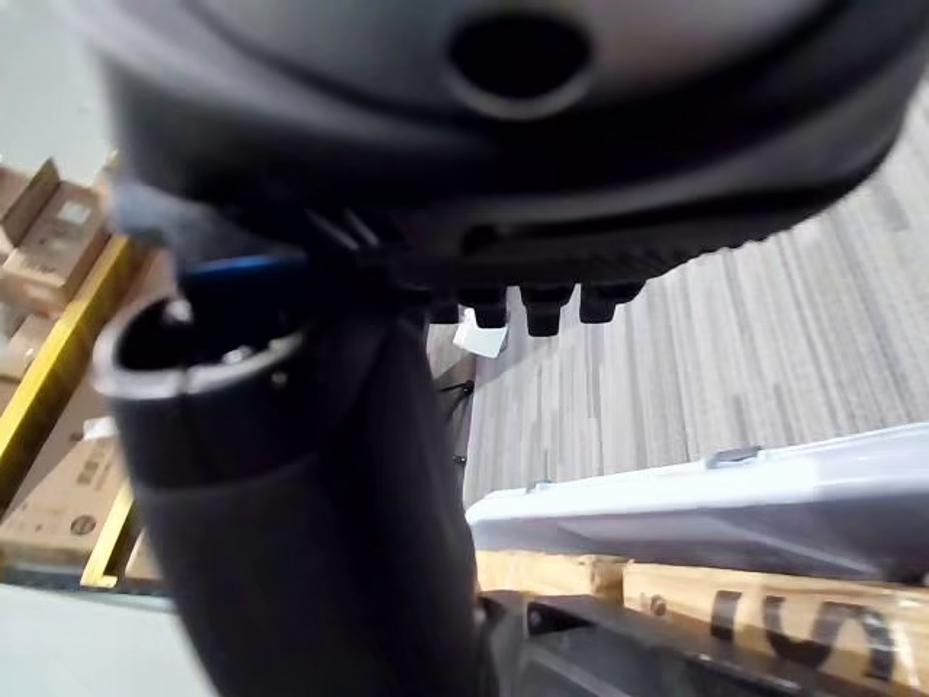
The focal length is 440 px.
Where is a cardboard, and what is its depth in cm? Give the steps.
Pixel: (47, 269)
Opposite edges: (29, 230), (86, 272)
Span in the image = √((86 − 29)² + (272 − 230)²) = 71 px
Actual span ≈ 15.2 cm
Distance from the camera = focal length × actual span / span in the image = 440 × 15.2 / 71 = 94.2 cm
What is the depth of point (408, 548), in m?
0.068
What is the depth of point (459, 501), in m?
0.083
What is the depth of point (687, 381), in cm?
81.6
